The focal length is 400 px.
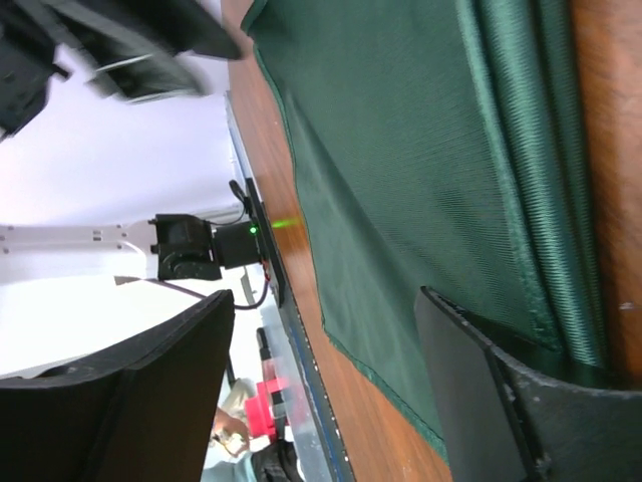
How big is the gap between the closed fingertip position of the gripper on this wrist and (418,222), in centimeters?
4.4

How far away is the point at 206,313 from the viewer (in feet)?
0.367

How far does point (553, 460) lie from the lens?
61 millimetres

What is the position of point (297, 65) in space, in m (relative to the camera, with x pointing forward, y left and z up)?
(0.242, 0.020, 0.112)

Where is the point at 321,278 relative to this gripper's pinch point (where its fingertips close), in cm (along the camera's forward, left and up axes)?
(16.4, 0.5, -0.7)

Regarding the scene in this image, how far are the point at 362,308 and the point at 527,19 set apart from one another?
0.566ft

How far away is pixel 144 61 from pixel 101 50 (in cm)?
2.6

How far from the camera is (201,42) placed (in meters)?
0.236

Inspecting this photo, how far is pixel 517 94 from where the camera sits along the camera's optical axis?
0.083m

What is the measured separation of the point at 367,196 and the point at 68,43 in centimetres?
19.9

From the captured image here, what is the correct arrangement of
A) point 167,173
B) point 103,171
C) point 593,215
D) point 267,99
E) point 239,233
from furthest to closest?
point 167,173 → point 103,171 → point 239,233 → point 267,99 → point 593,215

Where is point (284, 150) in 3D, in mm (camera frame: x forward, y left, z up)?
(346, 39, 85)

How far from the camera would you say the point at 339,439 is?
1.274 ft

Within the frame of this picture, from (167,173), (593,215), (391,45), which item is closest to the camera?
(593,215)

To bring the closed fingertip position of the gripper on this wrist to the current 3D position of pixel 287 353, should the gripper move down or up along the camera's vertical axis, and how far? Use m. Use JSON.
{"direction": "down", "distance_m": 0.150}

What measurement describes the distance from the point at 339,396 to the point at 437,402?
0.255 metres

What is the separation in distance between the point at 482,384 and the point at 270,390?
37.45 inches

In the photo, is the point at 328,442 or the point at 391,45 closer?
the point at 391,45

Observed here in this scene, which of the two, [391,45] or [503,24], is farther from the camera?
[391,45]

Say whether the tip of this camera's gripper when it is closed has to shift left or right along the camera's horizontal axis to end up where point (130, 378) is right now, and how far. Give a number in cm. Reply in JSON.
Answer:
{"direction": "left", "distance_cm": 3.3}

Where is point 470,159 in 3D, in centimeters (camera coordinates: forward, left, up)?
(10.9, -3.9, 2.4)

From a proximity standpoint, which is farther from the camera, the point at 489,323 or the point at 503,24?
the point at 489,323

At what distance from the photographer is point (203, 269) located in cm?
52.1

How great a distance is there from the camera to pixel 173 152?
2.463 ft

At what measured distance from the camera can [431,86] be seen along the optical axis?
120mm

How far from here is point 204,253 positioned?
51.6 centimetres

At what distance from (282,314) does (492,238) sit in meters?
0.487
